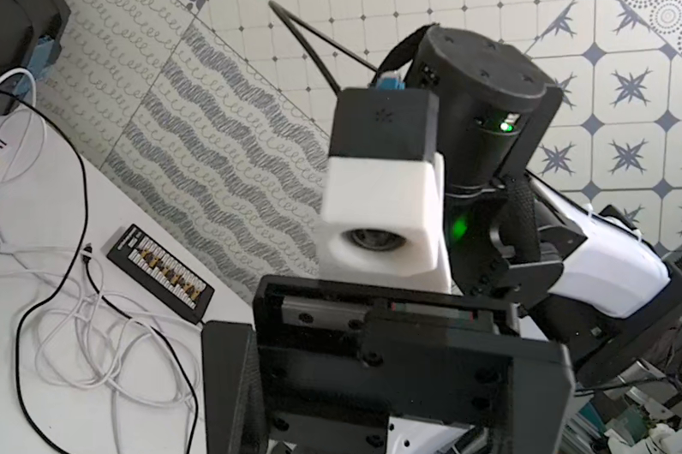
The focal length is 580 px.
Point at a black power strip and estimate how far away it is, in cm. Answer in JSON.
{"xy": [136, 254], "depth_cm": 75.5}
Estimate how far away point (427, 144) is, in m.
0.165
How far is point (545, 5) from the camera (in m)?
0.690
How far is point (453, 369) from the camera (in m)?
0.209
